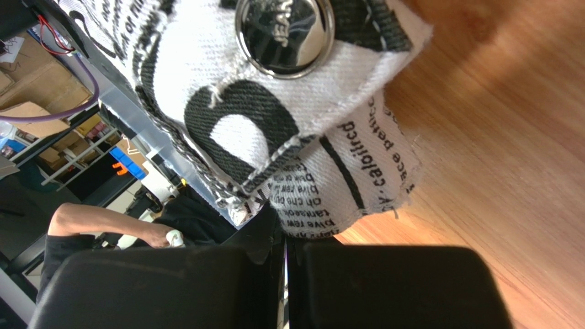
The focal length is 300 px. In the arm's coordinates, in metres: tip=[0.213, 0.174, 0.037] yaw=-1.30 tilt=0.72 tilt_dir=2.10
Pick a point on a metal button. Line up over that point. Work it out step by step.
Metal button: pixel (283, 32)
Where the gripper would land: (321, 159)
Offset right in the picture: about 0.009 m, after correcting for the viewing angle (in raw pixels, the point is left of the landing spot)
Offset up in the picture: about 0.104 m
Picture right, in the arm's axes = (cos(yaw), sin(yaw)) = (cos(-1.30), sin(-1.30)) = (0.267, -0.964)
Picture up, in the arm's axes = (-sin(yaw), cos(yaw)) = (0.964, 0.267)
Move = offset right * picture right + offset up * picture up = 0.009 * (0.267, -0.964) + 0.104 * (0.964, 0.267) = (0.103, 0.019) m
New position = tip + move = (0.213, 0.174) + (0.103, 0.019) = (0.316, 0.193) m
Distance to move = sqrt(0.103^2 + 0.019^2) = 0.105 m
Lined up before the move (within 0.02 m)? 0.105 >= 0.02, so no
